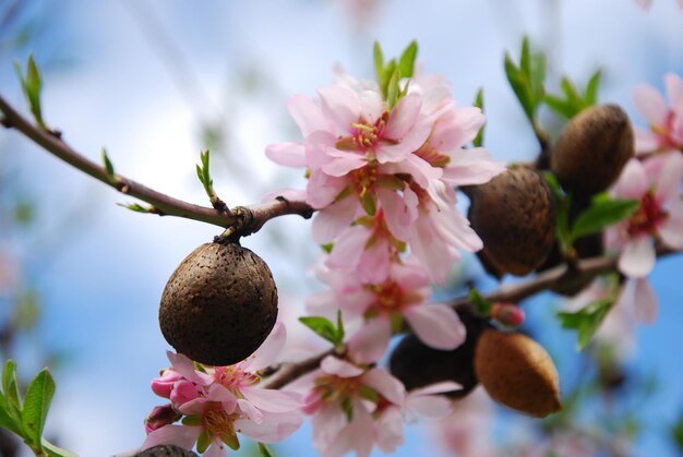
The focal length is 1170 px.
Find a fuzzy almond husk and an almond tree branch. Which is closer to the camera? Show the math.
Fuzzy almond husk: at (218, 304), depth ≈ 27.2 cm
Almond tree branch: at (493, 297), depth ≈ 37.8 cm
Compare the depths: 27.2 < 37.8
Answer: fuzzy almond husk
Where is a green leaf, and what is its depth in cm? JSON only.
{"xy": [37, 405], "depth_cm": 29.3}
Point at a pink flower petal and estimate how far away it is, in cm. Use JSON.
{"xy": [270, 427], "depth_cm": 30.4}
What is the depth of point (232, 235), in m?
0.284
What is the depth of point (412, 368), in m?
0.359
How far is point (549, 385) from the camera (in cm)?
32.6
